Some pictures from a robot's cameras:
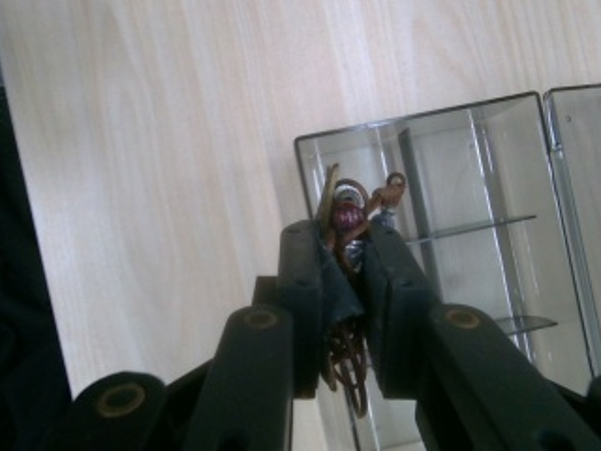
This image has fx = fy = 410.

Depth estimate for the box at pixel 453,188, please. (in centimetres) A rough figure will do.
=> 24
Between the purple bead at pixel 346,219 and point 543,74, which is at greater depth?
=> point 543,74
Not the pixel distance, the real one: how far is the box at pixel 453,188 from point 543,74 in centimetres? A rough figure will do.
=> 9
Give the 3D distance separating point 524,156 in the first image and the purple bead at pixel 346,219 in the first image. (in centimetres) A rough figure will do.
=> 20
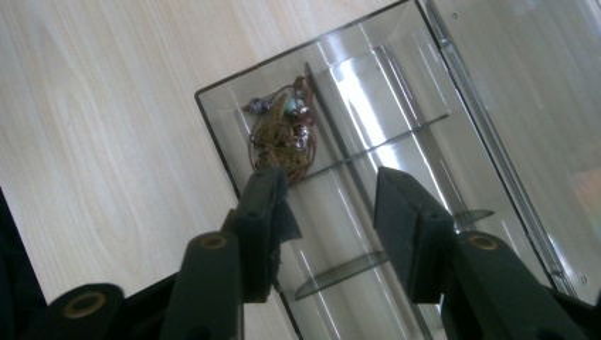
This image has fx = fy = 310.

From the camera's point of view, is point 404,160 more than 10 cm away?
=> yes
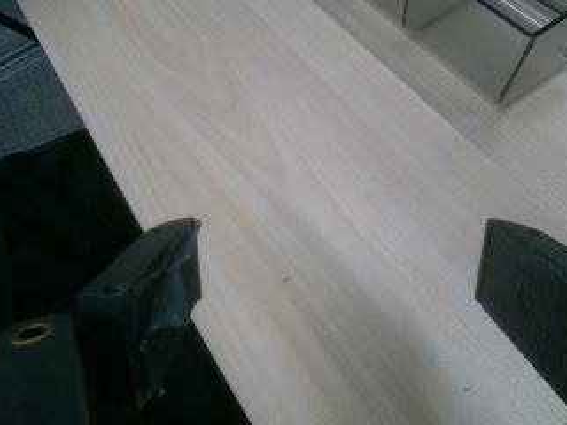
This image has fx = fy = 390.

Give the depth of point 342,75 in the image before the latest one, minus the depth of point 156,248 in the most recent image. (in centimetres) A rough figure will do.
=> 12
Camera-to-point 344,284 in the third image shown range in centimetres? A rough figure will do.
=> 15
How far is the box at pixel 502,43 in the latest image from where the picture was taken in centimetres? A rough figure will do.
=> 14
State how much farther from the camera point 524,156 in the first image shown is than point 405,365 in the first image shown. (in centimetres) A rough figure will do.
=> 17
